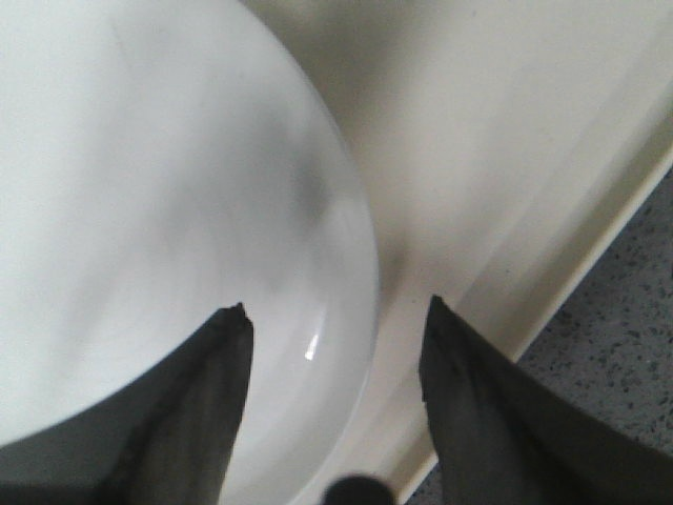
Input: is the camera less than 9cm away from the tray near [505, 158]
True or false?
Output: false
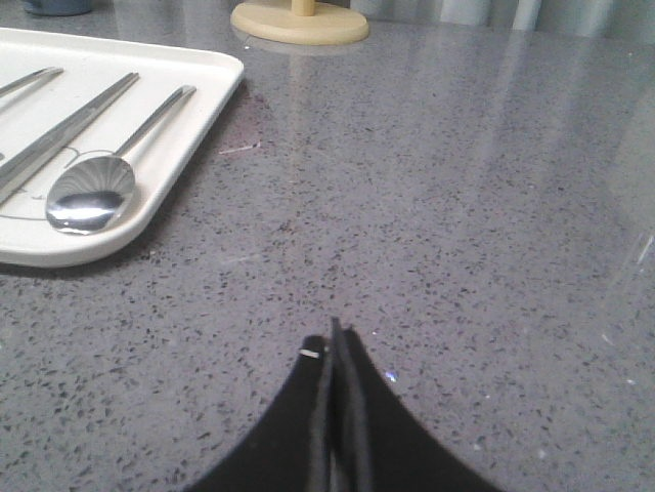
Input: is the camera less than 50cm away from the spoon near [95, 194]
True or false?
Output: true
